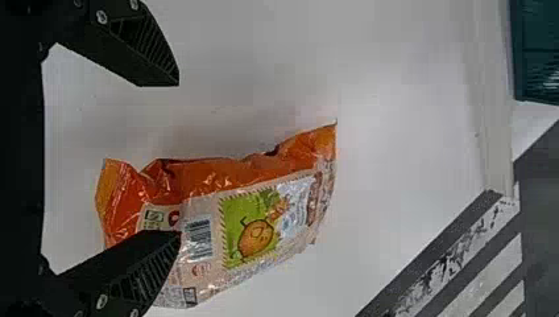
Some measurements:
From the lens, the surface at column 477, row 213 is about 85.6 inches away.
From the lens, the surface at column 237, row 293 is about 14.3 inches away.
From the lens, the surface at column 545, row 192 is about 102.1 inches away.
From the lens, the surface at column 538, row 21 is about 15.3 inches away.
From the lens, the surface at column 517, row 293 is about 129.8 inches away.
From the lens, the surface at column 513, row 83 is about 18.3 inches away.
